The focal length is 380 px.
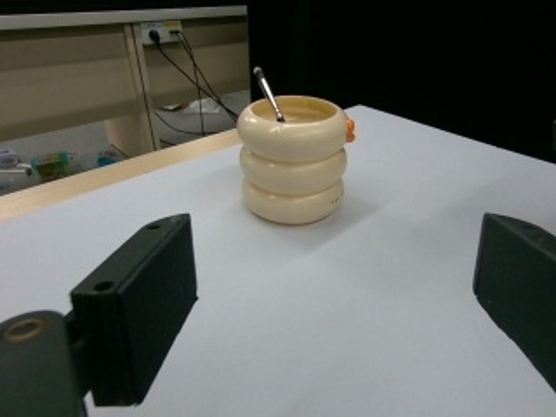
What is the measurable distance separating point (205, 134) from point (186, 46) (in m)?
0.696

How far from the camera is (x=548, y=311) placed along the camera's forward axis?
0.071 metres

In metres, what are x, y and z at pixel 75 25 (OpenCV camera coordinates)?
(-0.704, -0.641, 1.355)

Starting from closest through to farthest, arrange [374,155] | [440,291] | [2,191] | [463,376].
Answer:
[463,376] → [440,291] → [374,155] → [2,191]

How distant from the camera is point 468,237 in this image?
338 millimetres

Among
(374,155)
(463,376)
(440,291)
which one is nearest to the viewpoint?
(463,376)

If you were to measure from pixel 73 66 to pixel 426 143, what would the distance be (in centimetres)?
141.1

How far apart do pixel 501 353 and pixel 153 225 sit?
24.2 centimetres

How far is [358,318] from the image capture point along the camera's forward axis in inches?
10.31

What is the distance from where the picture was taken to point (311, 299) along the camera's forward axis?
0.277 meters

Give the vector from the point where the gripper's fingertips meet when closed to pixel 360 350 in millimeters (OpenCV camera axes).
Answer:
(35, 85, 128)

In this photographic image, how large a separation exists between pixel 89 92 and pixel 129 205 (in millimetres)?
1354

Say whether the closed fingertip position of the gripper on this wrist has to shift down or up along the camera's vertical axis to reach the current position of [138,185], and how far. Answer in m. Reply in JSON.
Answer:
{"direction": "up", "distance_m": 0.032}

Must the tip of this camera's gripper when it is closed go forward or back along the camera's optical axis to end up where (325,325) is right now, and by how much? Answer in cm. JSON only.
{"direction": "forward", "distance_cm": 14.6}

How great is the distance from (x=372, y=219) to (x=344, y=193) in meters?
0.053

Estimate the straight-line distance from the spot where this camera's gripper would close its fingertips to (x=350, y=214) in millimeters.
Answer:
268

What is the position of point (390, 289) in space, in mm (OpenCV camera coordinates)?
(87, 62, 285)

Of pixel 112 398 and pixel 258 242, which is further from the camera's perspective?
pixel 258 242

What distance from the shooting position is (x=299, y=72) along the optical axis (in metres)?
1.408

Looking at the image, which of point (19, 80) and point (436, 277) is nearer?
point (436, 277)

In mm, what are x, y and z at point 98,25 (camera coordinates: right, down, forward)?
(-660, -678, 1427)

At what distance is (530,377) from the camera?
0.219 m

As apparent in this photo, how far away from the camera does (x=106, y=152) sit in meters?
2.093

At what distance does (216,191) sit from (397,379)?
26.5 cm

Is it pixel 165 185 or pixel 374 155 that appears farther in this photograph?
pixel 374 155

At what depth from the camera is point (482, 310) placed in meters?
0.265

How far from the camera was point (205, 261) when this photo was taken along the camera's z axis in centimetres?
31.6
